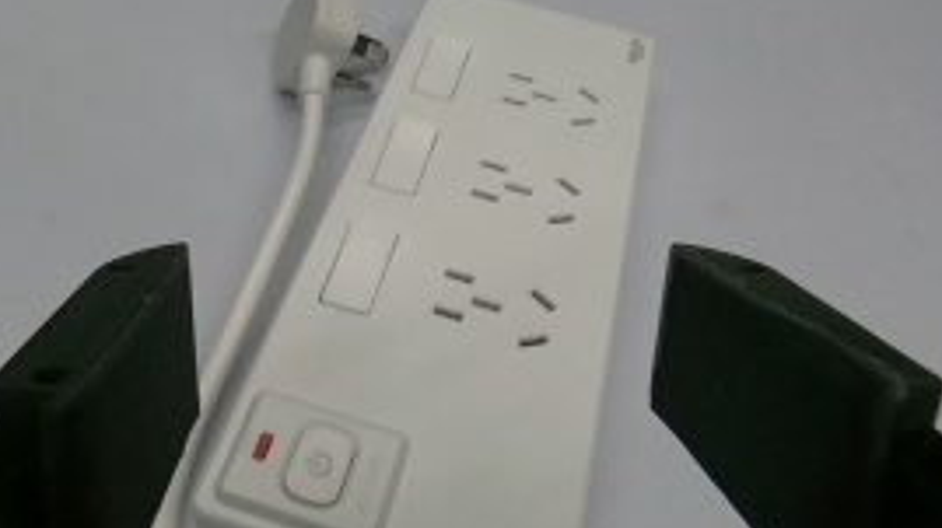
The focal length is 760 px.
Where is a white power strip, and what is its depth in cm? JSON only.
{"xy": [397, 484], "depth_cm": 17.6}
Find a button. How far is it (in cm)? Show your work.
Position in the image: (323, 456)
Edge pixels: (305, 502), (333, 427)
Size in the image = √((333 - 305)² + (502 - 427)²) = 80 px
True size ≈ 1.9 cm
Distance = focal length × true size / size in the image = 760 × 1.9 / 80 = 18.1 cm
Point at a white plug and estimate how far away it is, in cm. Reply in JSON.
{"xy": [330, 54], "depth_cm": 25.9}
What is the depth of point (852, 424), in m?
0.074
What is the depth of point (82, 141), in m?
0.261
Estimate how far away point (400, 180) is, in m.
0.228
